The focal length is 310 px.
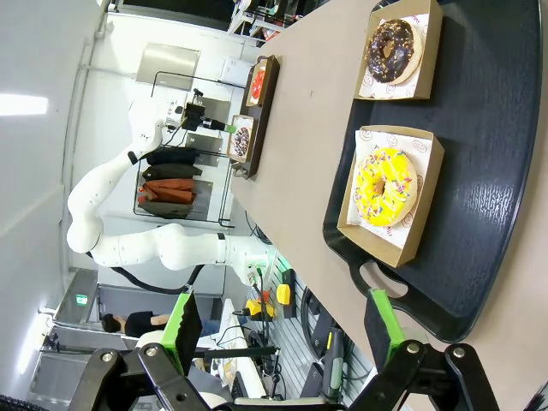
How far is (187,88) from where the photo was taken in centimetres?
398.7

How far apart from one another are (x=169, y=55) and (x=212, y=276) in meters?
3.389

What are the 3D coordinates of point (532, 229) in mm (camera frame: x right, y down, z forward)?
(217, 14, 197)

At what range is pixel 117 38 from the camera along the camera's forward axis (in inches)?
134.92

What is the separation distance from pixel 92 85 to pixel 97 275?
285.7 cm

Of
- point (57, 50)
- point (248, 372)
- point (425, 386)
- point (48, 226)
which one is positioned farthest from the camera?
point (48, 226)

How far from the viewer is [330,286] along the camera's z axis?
0.487 meters

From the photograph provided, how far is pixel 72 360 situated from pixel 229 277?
2.500 m

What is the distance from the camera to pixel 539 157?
19.3cm

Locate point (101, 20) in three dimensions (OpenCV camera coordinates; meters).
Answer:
(-2.410, -2.692, 3.245)

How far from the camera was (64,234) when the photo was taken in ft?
12.274

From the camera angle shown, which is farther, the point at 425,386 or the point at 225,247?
the point at 225,247

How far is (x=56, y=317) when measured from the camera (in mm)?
3026

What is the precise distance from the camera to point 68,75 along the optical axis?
2.849 m

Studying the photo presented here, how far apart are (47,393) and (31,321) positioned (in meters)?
0.860

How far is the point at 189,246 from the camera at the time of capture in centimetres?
104.0

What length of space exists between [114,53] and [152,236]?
12.479ft

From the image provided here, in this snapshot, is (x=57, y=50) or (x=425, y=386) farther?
(x=57, y=50)

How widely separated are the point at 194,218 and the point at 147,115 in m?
3.680

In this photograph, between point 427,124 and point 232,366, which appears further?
point 232,366

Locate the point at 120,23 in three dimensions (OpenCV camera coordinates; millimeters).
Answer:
(-2147, -2644, 3375)

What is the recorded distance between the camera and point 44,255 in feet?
9.863

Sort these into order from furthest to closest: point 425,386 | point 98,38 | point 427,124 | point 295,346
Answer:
1. point 98,38
2. point 295,346
3. point 427,124
4. point 425,386
